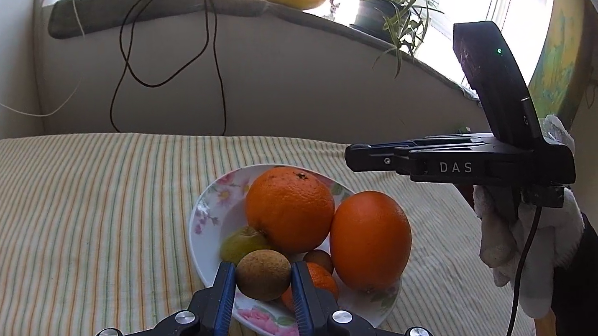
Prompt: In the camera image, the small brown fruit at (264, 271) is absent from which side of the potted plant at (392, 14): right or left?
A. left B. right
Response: B

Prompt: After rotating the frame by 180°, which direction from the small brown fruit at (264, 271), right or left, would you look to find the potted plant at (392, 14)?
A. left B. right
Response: A

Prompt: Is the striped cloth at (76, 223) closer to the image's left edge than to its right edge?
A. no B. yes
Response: B

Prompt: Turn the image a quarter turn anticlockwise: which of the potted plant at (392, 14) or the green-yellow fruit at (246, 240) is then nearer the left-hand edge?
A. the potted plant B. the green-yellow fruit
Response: A

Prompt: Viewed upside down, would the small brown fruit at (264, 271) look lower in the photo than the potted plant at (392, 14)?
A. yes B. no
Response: B

